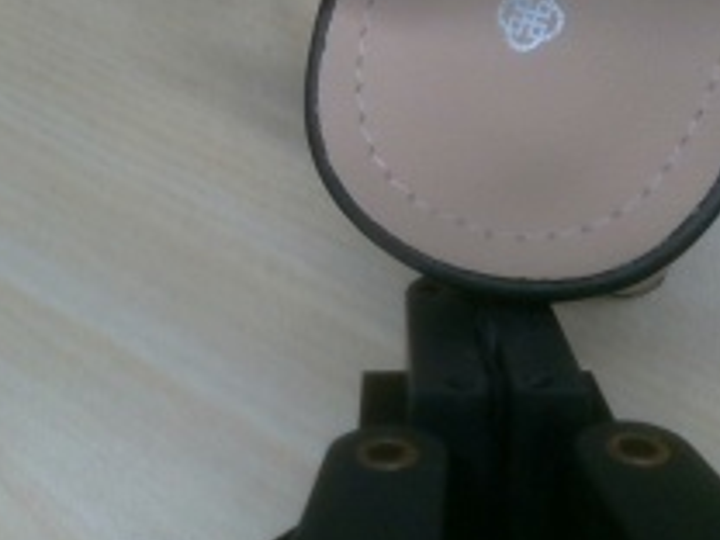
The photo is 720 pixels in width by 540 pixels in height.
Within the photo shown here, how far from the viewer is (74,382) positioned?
15.5 centimetres

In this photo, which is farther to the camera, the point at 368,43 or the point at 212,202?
the point at 212,202

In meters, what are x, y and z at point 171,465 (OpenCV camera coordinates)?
(-0.037, 0.038, 0.150)

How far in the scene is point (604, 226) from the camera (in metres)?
0.09

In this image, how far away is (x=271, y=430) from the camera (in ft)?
0.47

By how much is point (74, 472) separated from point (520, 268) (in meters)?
0.11

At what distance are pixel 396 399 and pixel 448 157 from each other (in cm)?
2.9

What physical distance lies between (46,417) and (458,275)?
0.11 meters

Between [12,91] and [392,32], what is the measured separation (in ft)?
0.33

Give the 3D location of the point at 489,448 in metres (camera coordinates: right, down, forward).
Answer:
(0.014, 0.019, 0.078)

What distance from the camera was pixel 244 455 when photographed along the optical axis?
0.15m

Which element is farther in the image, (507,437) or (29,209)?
(29,209)

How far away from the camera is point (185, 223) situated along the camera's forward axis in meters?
0.15

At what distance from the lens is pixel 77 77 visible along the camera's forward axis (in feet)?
0.51

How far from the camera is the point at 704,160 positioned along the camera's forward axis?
8.2cm

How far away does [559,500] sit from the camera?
74 millimetres
